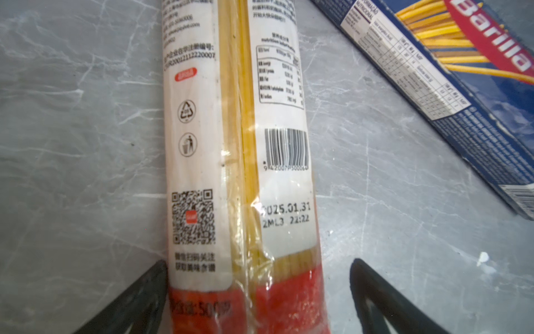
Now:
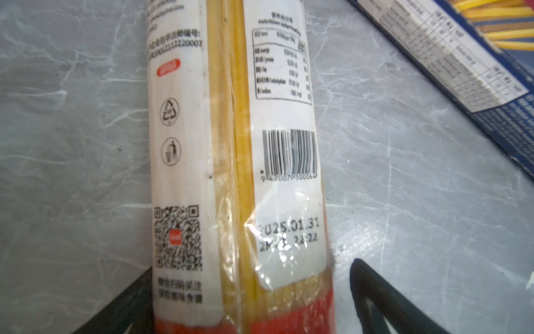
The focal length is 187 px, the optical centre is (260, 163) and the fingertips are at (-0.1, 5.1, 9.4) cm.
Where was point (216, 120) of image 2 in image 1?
[226, 119]
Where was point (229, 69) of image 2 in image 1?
[237, 78]
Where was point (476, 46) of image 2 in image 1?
[432, 67]
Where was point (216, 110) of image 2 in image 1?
[227, 111]
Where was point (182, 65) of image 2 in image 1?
[198, 73]
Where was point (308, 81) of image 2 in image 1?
[301, 90]
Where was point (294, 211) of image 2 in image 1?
[290, 196]
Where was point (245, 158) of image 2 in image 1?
[250, 151]
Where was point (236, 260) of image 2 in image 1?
[244, 235]
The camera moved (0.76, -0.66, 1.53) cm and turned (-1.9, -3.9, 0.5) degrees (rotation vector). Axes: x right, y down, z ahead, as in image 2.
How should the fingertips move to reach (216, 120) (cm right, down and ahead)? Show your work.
In image 1: (226, 119)
Lens distortion: small
With the camera's turn undone = (226, 119) rotated by (1.9, 3.9, -0.5) degrees = (238, 113)
Disparity in x = 238 - 216 = 22 px
Pixels from centre = 238 - 260 = -22 px
Depth = (focal length * move right - pixels from centre * move ahead) / disparity = (187 * 0.76 - (-22) * 1.53) / 22 = (142.12 - (-33.66)) / 22 = 175.78 / 22 = 8.0 cm
Right of the camera = (x - centre x) * depth / focal length = (216 - 260) * 8.0 / 187 = -1.9 cm
Down from the camera = (y - centre y) * depth / focal length = (120 - 163) * 8.0 / 187 = -1.8 cm
Offset = (right, down, depth) - fingertips = (-1.9, -1.8, 8.0) - (-0.1, 5.1, 9.4) = (-1.8, -6.9, -1.4) cm
If I closed now, would that point be between the fingertips? no
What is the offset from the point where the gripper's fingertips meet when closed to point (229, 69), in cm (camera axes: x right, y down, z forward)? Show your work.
In image 1: (237, 78)
Lens distortion: small
With the camera's turn undone = (237, 78) rotated by (1.9, 3.9, -0.5) degrees = (249, 71)
Disparity in x = 249 - 229 = 20 px
Pixels from centre = 249 - 260 = -11 px
Depth = (focal length * move right - pixels from centre * move ahead) / disparity = (187 * 0.76 - (-11) * 1.53) / 20 = (142.12 - (-16.83)) / 20 = 158.95 / 20 = 7.9 cm
Right of the camera ~ -1.3 cm
Down from the camera ~ -3.7 cm
Offset = (right, down, depth) - fingertips = (-1.3, -3.7, 7.9) - (-0.1, 5.1, 9.4) = (-1.2, -8.8, -1.5) cm
If I closed now, would that point be between the fingertips? no
